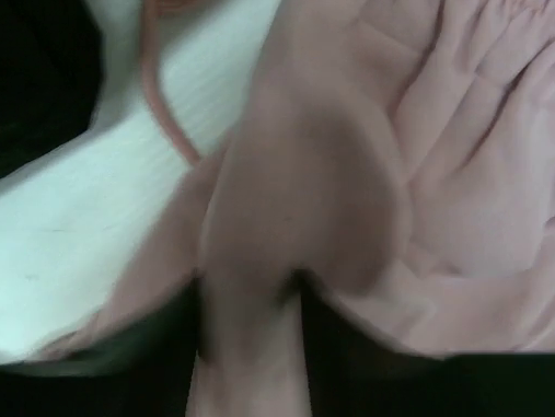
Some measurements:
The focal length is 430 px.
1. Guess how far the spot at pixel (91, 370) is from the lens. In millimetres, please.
61 mm
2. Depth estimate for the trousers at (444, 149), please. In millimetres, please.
187 mm
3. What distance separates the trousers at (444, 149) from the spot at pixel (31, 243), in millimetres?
178 mm
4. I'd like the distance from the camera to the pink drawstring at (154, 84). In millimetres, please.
157 mm
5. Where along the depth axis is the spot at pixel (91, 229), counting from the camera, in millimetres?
174 mm
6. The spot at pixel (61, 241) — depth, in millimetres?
174 mm
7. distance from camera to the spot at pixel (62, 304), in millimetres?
184 mm
